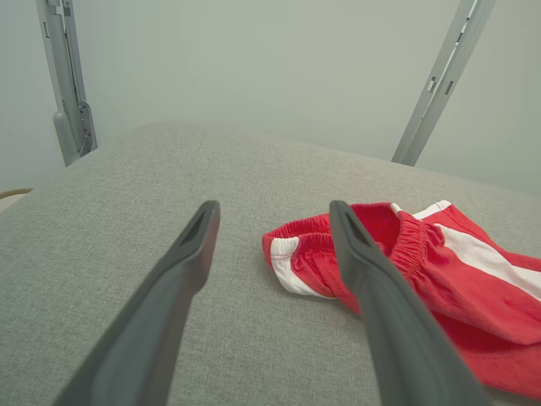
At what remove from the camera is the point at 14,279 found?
0.685 feet

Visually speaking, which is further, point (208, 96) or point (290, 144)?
point (208, 96)

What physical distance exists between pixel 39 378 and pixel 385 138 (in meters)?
0.846

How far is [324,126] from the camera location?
0.795m

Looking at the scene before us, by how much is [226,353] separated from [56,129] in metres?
0.814

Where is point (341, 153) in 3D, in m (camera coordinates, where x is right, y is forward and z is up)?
(0.132, 0.505, 0.091)

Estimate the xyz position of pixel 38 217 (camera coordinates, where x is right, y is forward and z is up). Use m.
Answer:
(-0.233, 0.266, -0.015)

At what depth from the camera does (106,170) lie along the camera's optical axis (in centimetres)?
34.6

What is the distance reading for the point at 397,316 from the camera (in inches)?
2.53

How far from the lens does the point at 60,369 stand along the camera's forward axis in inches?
6.83

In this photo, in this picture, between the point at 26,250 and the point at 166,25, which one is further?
the point at 166,25

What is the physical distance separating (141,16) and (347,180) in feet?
2.312

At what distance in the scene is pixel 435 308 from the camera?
18.4 cm

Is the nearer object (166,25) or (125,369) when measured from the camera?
(125,369)

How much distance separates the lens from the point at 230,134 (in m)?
0.492

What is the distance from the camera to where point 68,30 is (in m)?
0.691

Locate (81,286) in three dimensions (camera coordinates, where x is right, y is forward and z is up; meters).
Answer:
(-0.150, 0.213, -0.067)

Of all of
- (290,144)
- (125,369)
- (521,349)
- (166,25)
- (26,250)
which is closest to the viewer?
(125,369)

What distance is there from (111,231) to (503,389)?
1.122 feet

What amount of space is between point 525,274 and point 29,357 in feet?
1.345

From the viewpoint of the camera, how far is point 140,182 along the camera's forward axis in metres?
0.328

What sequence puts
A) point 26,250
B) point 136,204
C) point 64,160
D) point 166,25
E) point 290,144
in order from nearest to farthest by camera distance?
point 26,250
point 136,204
point 290,144
point 166,25
point 64,160

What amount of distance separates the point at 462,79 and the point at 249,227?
2.415 ft
